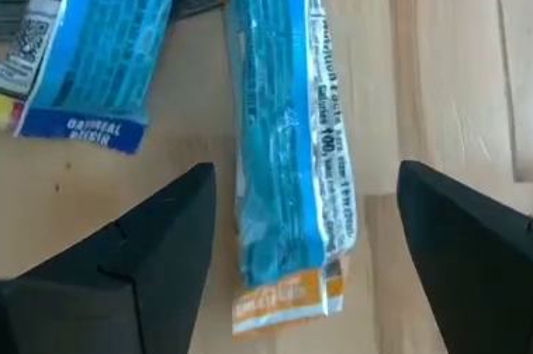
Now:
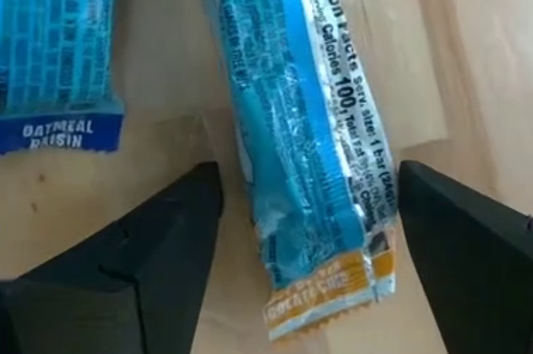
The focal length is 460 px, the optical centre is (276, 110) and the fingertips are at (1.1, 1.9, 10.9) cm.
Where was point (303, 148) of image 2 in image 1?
[288, 176]
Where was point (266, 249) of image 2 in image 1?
[245, 254]
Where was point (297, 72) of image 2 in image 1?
[294, 117]
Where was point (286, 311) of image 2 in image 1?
[250, 310]
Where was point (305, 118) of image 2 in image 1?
[294, 154]
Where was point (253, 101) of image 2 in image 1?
[257, 133]
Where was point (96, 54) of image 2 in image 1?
[142, 73]
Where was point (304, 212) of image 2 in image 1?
[281, 228]
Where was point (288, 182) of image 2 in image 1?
[273, 201]
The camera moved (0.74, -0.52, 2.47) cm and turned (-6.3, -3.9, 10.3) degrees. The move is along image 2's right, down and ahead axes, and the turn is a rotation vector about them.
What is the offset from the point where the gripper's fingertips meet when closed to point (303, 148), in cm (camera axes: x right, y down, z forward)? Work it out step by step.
Match in image 1: (288, 176)
Lens distortion: small
Corrected for the turn = (288, 176) rotated by (6.3, 3.9, -10.3) degrees = (326, 119)
Parallax in y = 119 - 148 = -29 px
Pixels from centre = 119 - 110 = 9 px
Depth = (focal length × move down - pixels from centre × move ahead) / parallax = (460 × (-0.52) - 9 × 2.47) / (-29) = (-239.2 - 22.23) / (-29) = -261.43 / (-29) = 9.0 cm
Right of the camera = (x - centre x) × depth / focal length = (303 - 276) × 9.0 / 460 = 0.5 cm
Down from the camera = (y - centre y) × depth / focal length = (148 - 110) × 9.0 / 460 = 0.7 cm
Offset = (right, down, depth) - fingertips = (0.5, 0.7, 9.0) - (1.1, 1.9, 10.9) = (-0.6, -1.2, -1.9) cm
Is that point where the fingertips would close? maybe
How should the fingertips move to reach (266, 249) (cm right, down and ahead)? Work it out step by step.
Match in image 1: (245, 254)
Lens distortion: small
Corrected for the turn = (245, 254) rotated by (6.3, 3.9, -10.3) degrees = (298, 201)
Parallax in y = 201 - 249 = -48 px
Pixels from centre = 201 - 110 = 91 px
Depth = (focal length × move down - pixels from centre × move ahead) / parallax = (460 × (-0.52) - 91 × 2.47) / (-48) = (-239.2 - 224.77) / (-48) = -463.97 / (-48) = 9.7 cm
Right of the camera = (x - centre x) × depth / focal length = (266 - 276) × 9.7 / 460 = -0.2 cm
Down from the camera = (y - centre y) × depth / focal length = (249 - 110) × 9.7 / 460 = 2.9 cm
Offset = (right, down, depth) - fingertips = (-0.2, 2.9, 9.7) - (1.1, 1.9, 10.9) = (-1.3, 1.0, -1.2) cm
Is that point where the fingertips would close? yes
